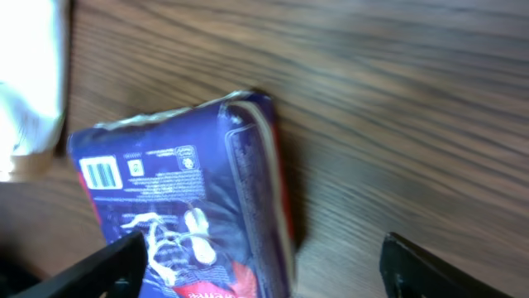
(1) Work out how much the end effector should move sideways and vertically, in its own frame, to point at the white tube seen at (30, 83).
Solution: It's 17.3 cm left and 3.3 cm up.
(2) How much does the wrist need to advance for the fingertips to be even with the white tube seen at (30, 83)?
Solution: I'd say 12.7 cm.
